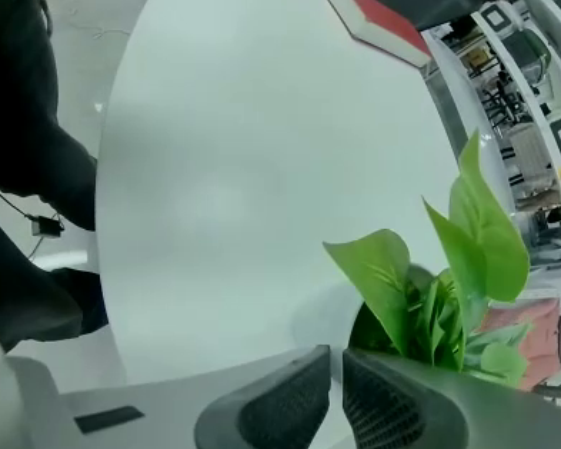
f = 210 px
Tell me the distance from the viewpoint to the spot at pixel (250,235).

around 19.5 cm

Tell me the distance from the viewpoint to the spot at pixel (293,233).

around 21.0 cm

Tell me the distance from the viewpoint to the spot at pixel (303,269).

around 20.5 cm

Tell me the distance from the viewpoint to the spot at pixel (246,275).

around 18.5 cm

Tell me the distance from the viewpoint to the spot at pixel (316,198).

around 23.0 cm

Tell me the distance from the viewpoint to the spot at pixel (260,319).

around 18.0 cm

